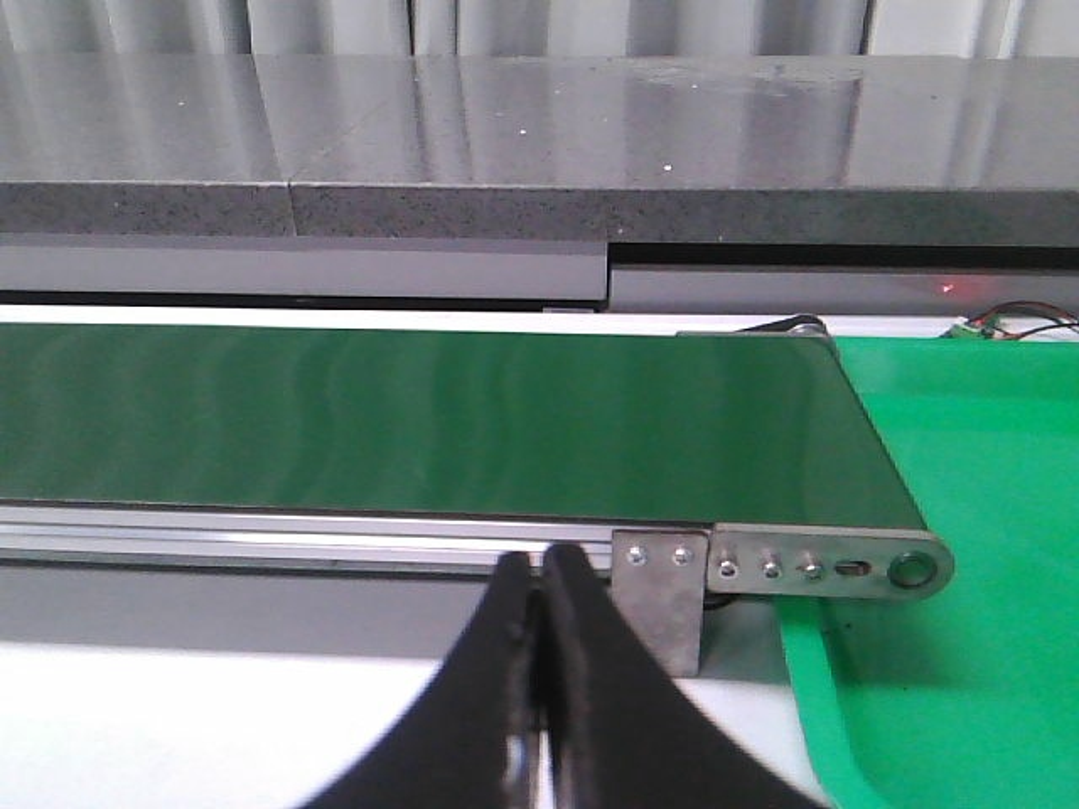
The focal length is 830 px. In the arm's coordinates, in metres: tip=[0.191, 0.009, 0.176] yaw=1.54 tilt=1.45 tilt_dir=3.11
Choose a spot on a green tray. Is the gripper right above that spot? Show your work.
Green tray: pixel (961, 508)
Going straight down, the gripper lands: below the picture
Error right in the picture ≈ 0.205 m
Error up in the picture ≈ 0.245 m
Picture right, in the arm's axes = (cos(yaw), sin(yaw)) = (cos(1.54), sin(1.54)) = (0.031, 1.000)
Picture up, in the arm's axes = (-sin(yaw), cos(yaw)) = (-1.000, 0.031)
Move = error right · picture right + error up · picture up = 0.205 · (0.031, 1.000) + 0.245 · (-1.000, 0.031) = (-0.239, 0.213) m
Goal = tip + move = (0.191, 0.009) + (-0.239, 0.213) = (-0.048, 0.222) m
Length of the move = √((-0.239)² + 0.213²) = 0.320 m
Lined up (within 0.02 m)? 0.320 ≥ 0.02, so no
